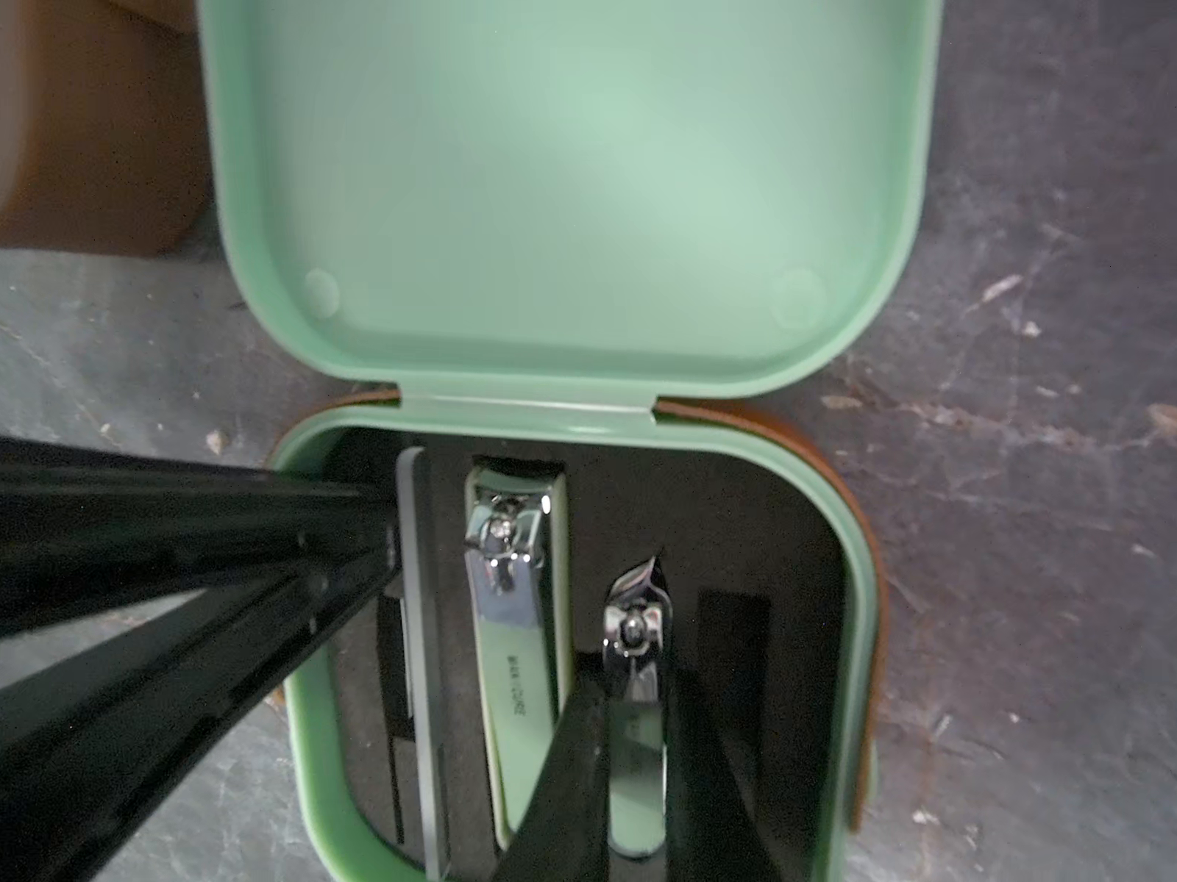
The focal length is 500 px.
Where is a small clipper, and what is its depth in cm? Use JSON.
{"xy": [516, 534], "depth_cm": 8.7}
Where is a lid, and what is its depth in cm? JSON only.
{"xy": [560, 200], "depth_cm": 8.0}
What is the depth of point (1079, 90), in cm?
7.1
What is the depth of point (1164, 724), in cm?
8.5
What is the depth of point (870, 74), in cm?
7.0
